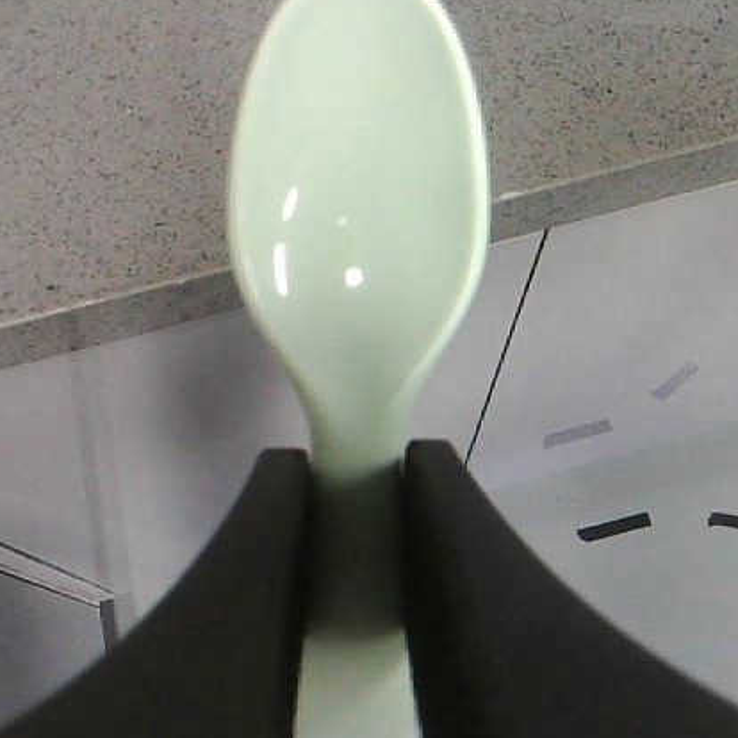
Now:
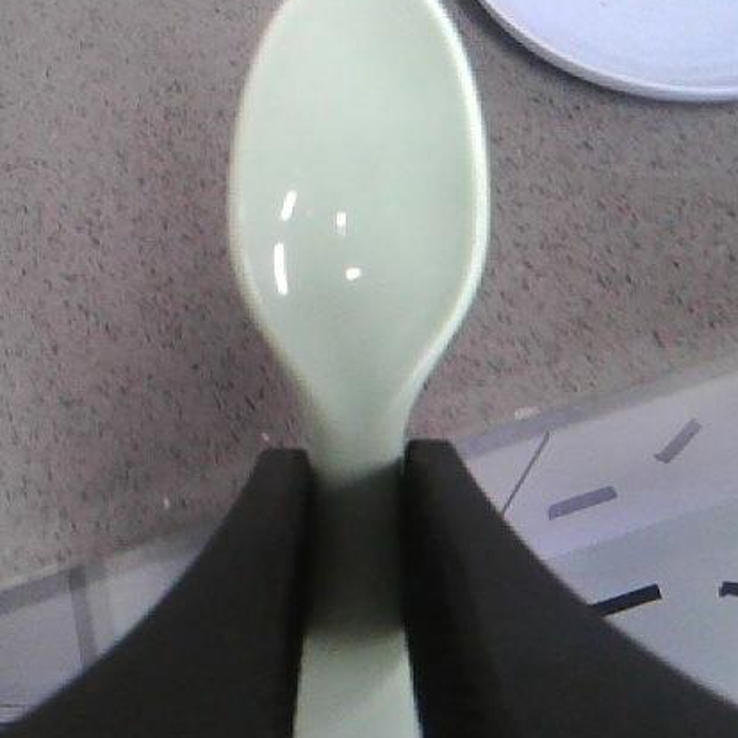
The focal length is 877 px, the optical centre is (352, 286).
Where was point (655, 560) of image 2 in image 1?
[646, 488]
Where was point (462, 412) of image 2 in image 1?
hidden
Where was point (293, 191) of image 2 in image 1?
moved
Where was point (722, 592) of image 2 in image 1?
[711, 523]
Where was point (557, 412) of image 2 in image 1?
[539, 201]
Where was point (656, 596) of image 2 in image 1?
[646, 524]
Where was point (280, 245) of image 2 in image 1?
moved
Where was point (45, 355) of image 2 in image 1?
[88, 136]
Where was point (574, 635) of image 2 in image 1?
on the gripper
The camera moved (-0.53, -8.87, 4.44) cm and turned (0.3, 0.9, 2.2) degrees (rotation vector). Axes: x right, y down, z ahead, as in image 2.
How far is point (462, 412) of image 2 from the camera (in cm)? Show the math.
Same point in image 1: hidden, so can't triangulate
Estimated depth ≈ 34.0 cm
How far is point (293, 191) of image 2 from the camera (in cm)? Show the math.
Same point in image 1: it moved, so can't triangulate
Estimated depth ≈ 11.5 cm
